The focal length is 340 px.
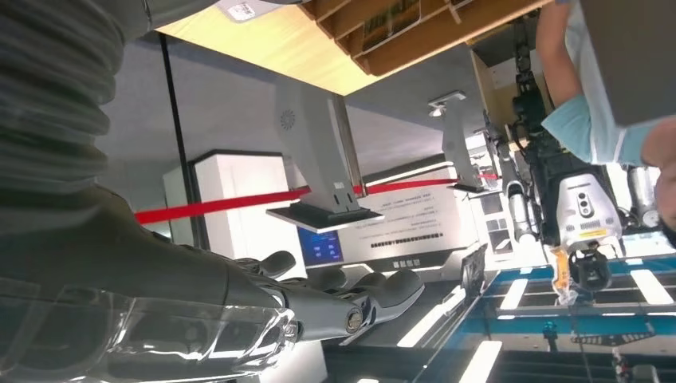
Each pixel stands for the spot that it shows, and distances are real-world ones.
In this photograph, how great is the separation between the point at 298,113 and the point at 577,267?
5.845 ft

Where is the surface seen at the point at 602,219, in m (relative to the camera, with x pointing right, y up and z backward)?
(1.430, -0.126, -1.837)

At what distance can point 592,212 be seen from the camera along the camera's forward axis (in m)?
1.852

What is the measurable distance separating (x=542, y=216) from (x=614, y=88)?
2.012 meters

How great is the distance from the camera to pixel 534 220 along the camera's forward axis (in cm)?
201.7

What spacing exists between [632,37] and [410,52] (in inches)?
7.00

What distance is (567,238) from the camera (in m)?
1.915

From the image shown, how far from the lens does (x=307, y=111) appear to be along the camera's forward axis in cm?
156.4

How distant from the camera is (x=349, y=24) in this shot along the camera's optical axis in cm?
30.6

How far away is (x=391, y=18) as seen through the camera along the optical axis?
306 mm

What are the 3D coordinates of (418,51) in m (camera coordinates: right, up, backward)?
(0.076, 0.136, -0.323)

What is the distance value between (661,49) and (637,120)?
2.19 inches

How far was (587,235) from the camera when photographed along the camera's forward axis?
187.4 centimetres

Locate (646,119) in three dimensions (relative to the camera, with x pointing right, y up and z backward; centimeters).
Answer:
(24.4, 6.0, -26.8)

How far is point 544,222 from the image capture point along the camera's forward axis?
2.016 metres

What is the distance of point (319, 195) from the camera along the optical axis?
5.016 feet

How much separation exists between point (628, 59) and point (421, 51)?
0.166 meters
